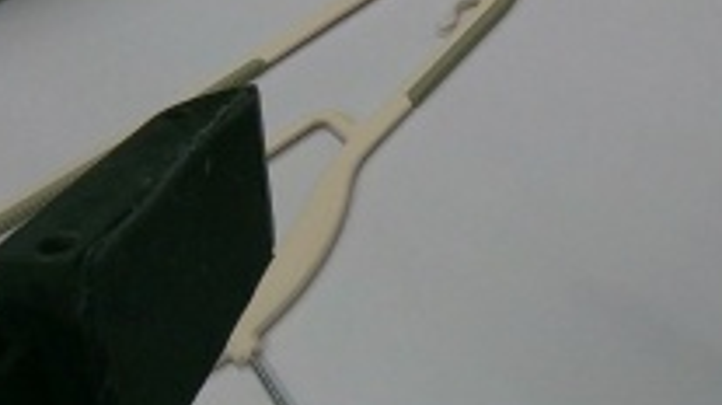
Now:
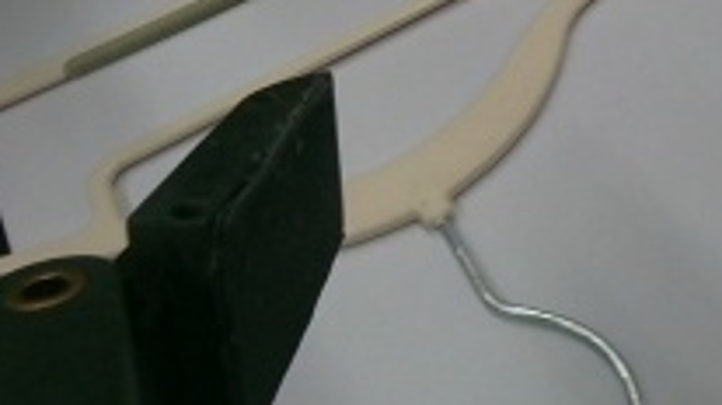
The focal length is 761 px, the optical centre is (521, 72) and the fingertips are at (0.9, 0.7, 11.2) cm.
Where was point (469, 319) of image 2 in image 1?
out of view
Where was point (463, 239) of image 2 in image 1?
[269, 370]
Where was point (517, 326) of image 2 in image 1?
out of view
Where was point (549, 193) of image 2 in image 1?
[341, 318]
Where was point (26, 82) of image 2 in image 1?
out of view
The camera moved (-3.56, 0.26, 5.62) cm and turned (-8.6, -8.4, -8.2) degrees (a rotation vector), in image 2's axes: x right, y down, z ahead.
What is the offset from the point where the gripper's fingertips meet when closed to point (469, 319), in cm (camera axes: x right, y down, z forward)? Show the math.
In image 1: out of view, so can't triangulate
Depth by eye ~ 17.1 cm
Right of the camera = (x - centre x) * depth / focal length = (469 - 521) * 17.1 / 761 = -1.2 cm
Down from the camera = (y - centre y) * depth / focal length = (319 - 72) * 17.1 / 761 = 5.6 cm
Offset = (right, down, depth) - fingertips = (-1.2, 5.6, 17.1) - (0.9, 0.7, 11.2) = (-2.1, 4.9, 5.9) cm
Between the fingers? no
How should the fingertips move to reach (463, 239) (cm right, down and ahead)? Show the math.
In image 1: (269, 370)
Lens distortion: small
With the camera's turn undone = (269, 370) rotated by (8.6, 8.4, 8.2) degrees = (367, 209)
Parallax in x = 367 - 463 = -96 px
Pixels from centre = 367 - 521 = -154 px
Depth = (focal length * move right - pixels from centre * move ahead) / parallax = (761 * (-3.56) - (-154) * 5.62) / (-96) = (-2709.16 - (-865.48)) / (-96) = -1843.68 / (-96) = 19.2 cm
Right of the camera = (x - centre x) * depth / focal length = (463 - 521) * 19.2 / 761 = -1.5 cm
Down from the camera = (y - centre y) * depth / focal length = (239 - 72) * 19.2 / 761 = 4.2 cm
Offset = (right, down, depth) - fingertips = (-1.5, 4.2, 19.2) - (0.9, 0.7, 11.2) = (-2.4, 3.5, 8.0) cm
Between the fingers? no
